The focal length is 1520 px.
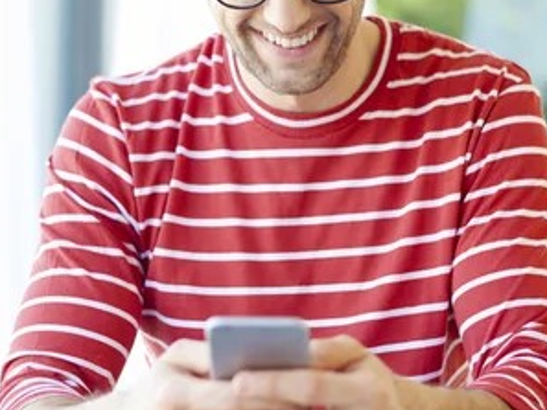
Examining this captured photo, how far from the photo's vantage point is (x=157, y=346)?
1737mm

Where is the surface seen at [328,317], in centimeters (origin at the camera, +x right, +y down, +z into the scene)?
(6, 12, 166)

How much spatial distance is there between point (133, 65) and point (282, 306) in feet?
4.27

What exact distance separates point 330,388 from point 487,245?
0.41 meters

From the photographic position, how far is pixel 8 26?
8.48 feet

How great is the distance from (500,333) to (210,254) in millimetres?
332

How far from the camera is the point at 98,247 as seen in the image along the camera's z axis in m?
1.67

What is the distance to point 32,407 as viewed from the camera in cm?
150

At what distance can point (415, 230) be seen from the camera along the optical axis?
1.66 meters

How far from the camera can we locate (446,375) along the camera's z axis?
5.50 ft

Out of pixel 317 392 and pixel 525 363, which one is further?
pixel 525 363

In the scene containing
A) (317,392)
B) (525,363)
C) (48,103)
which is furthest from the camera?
(48,103)

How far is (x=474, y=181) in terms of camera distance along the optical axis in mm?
1667

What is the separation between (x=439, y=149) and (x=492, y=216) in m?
0.11

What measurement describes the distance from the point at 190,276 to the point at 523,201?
0.37 m

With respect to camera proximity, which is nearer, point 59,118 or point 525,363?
point 525,363

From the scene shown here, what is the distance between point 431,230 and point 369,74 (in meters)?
0.21

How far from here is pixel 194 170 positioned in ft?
5.65

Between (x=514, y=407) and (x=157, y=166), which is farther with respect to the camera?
(x=157, y=166)

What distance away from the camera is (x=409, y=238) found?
1655 mm

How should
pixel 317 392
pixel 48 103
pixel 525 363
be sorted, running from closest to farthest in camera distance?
pixel 317 392 < pixel 525 363 < pixel 48 103

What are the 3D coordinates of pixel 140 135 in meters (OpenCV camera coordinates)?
(-0.15, -0.08, 1.73)

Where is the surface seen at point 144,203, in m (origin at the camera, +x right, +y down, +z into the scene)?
(-0.15, 0.00, 1.71)
